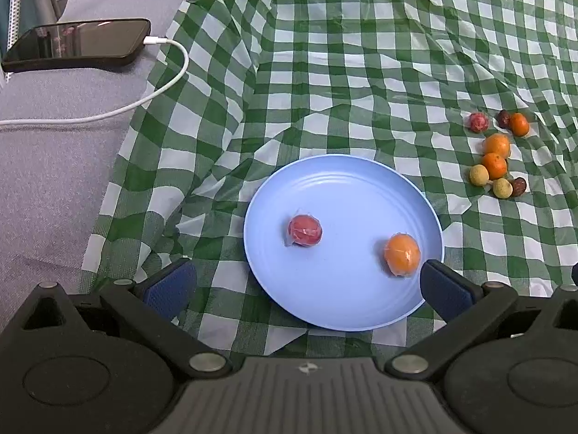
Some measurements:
Looking at this photo, is the orange fruit at x=402, y=254 or the green-and-white checked cloth farther from where the picture was taken? Answer in a sentence.
For the orange fruit at x=402, y=254 versus the green-and-white checked cloth, the deeper object is the green-and-white checked cloth.
The red fruit at x=304, y=231: how wide, in mm? Answer in a sentence.
The span of the red fruit at x=304, y=231 from edge to edge is 34 millimeters.
In this picture, how far from the camera is the red fruit at x=304, y=231, in mm? Answer in a sentence.
The z-distance from the camera to the red fruit at x=304, y=231 is 324 millimeters.
Depth to the blue plate, please. Use mm. Answer in a sentence.
The distance from the camera to the blue plate is 306 millimeters.
The grey cushion at x=43, y=156 from the black phone at x=77, y=45, distance, in mm? Answer in a sentence.
The distance separating the grey cushion and the black phone is roughly 130 millimeters.
